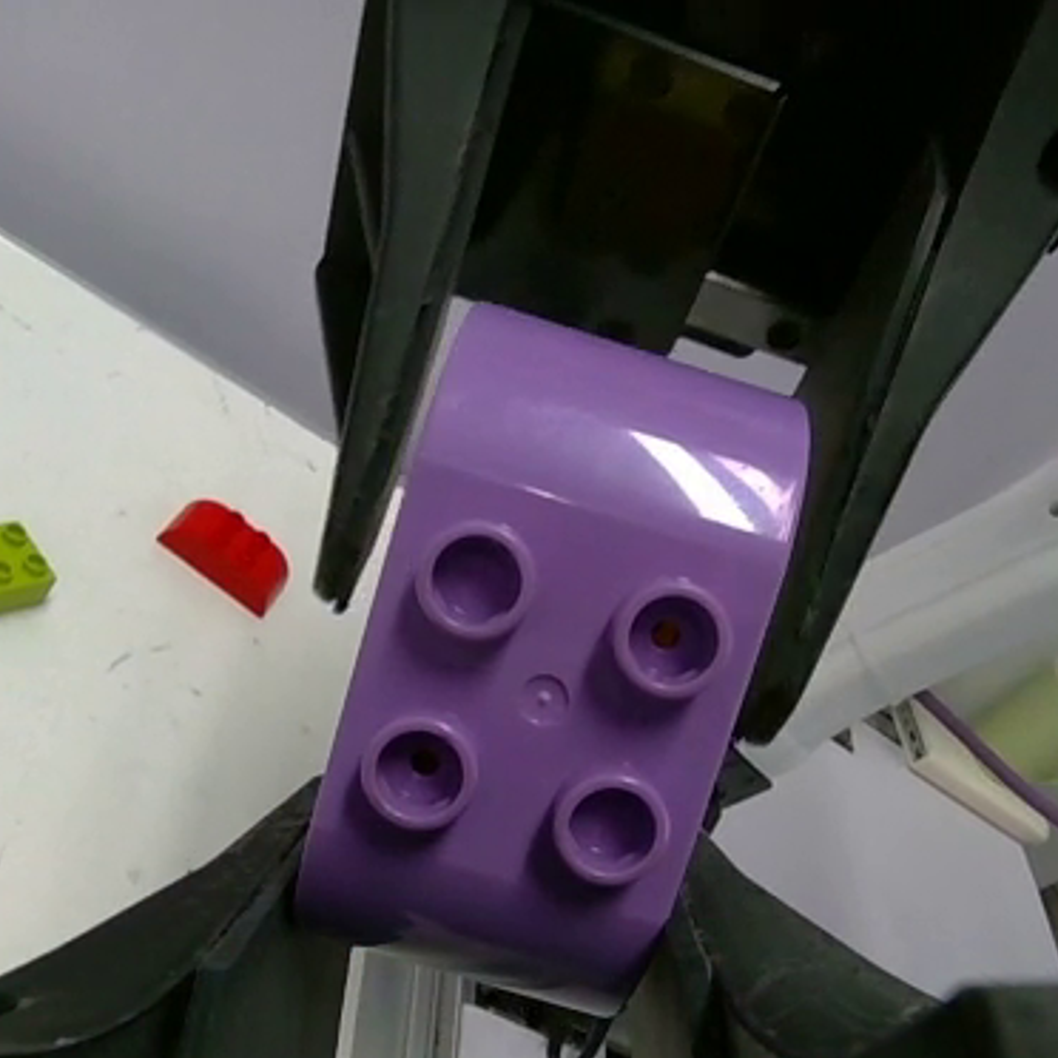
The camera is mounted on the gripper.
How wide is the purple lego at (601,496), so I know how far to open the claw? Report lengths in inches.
1.2 inches
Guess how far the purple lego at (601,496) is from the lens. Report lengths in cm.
9.0 centimetres
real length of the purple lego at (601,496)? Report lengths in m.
0.057 metres
